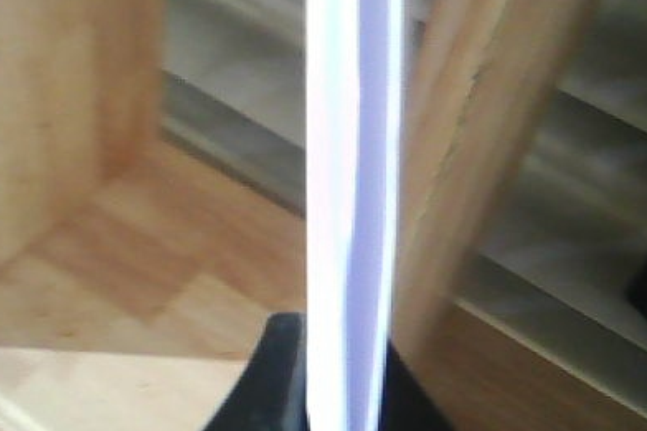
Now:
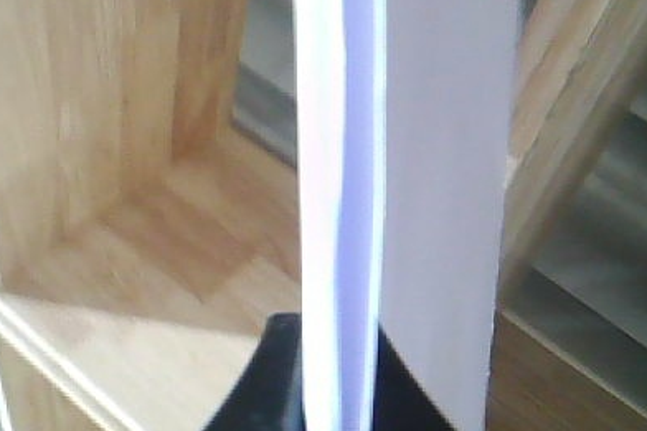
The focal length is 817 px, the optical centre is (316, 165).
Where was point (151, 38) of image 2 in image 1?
[63, 58]
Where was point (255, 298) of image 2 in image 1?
[202, 315]
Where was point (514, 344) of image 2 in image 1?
[469, 332]
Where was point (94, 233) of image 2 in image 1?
[26, 266]
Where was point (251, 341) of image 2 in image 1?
[201, 360]
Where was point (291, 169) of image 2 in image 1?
[233, 178]
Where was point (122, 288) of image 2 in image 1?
[60, 320]
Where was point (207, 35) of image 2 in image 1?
[125, 49]
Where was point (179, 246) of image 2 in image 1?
[117, 270]
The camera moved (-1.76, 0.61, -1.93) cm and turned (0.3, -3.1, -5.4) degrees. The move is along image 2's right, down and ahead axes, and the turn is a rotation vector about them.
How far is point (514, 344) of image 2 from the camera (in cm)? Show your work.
Match in image 1: (469, 332)
Lens distortion: small
Without the rotation = (469, 332) rotated by (-0.3, 3.1, 5.4) degrees = (499, 354)
Disparity in x = 499 - 514 = -15 px
Pixels from centre = 499 - 316 = 183 px
Depth = (focal length * move right - pixels from centre * move ahead) / disparity = (817 * (-1.76) - 183 * (-1.93)) / (-15) = (-1437.92 - (-353.19)) / (-15) = -1084.73 / (-15) = 72.3 cm
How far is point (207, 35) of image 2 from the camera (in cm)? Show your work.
Match in image 1: (125, 49)
Lens distortion: small
Without the rotation = (125, 49) rotated by (-0.3, 3.1, 5.4) degrees = (183, 39)
Disparity in x = 183 - 207 = -24 px
Pixels from centre = 183 - 316 = -133 px
Depth = (focal length * move right - pixels from centre * move ahead) / disparity = (817 * (-1.76) - (-133) * (-1.93)) / (-24) = (-1437.92 - 256.69) / (-24) = -1694.61 / (-24) = 70.6 cm
